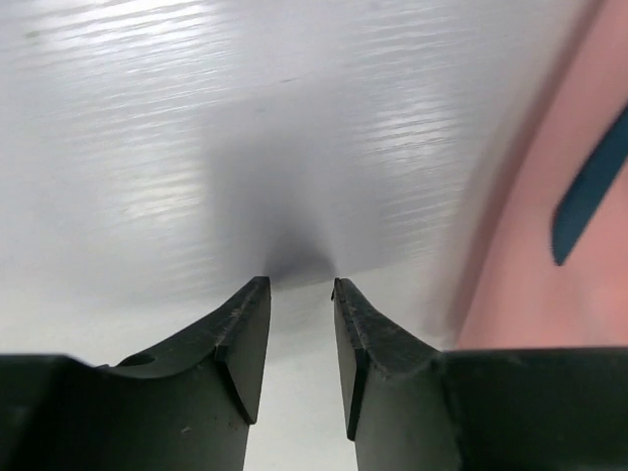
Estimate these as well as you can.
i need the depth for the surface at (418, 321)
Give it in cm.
17.3 cm, roughly.

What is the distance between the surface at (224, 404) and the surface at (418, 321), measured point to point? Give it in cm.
11.2 cm

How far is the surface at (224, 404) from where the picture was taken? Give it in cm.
Its depth is about 8.2 cm.

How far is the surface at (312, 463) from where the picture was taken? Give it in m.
It's about 0.228 m away.

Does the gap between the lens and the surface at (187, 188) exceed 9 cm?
yes

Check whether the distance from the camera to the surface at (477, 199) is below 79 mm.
no

